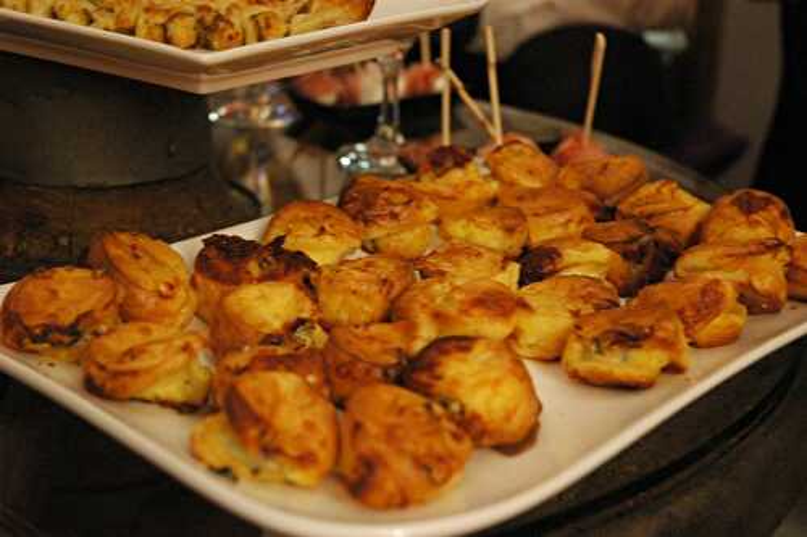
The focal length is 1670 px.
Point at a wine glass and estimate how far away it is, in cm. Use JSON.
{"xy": [254, 137], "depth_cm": 110.1}
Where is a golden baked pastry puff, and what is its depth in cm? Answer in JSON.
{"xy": [270, 431], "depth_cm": 63.7}
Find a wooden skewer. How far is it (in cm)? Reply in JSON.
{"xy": [494, 83], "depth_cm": 93.3}
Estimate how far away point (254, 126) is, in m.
1.109
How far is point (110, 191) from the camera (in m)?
0.852
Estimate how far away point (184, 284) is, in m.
0.740
